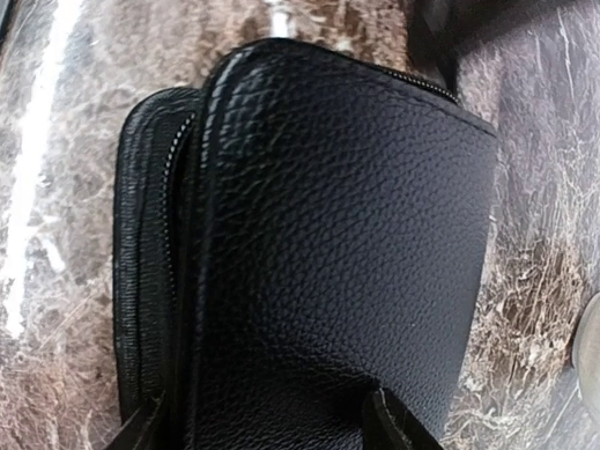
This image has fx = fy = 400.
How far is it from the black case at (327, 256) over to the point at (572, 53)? Roughly 20.1 cm.
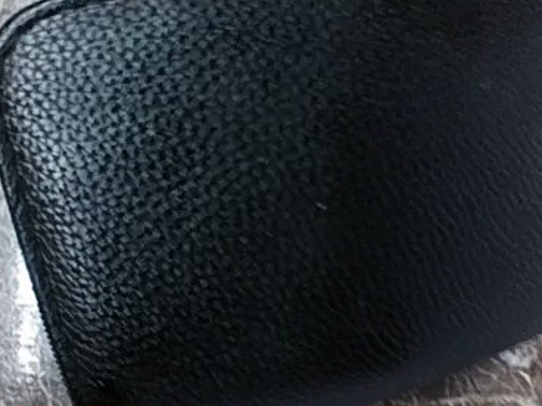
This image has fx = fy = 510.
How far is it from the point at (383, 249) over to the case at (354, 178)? Roughly 1.6 cm.
